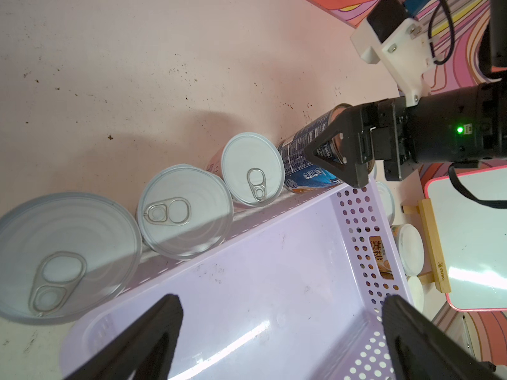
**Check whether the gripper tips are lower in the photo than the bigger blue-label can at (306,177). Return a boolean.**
True

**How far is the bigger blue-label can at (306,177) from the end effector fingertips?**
approx 7.4 in

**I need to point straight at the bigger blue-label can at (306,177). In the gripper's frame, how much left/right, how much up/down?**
1.3 in right, 0.9 in down

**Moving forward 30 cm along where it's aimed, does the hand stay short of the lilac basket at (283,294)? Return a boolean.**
False

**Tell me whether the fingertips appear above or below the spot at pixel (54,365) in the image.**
Above

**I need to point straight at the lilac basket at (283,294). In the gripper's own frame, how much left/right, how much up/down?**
0.1 in right, 6.3 in down

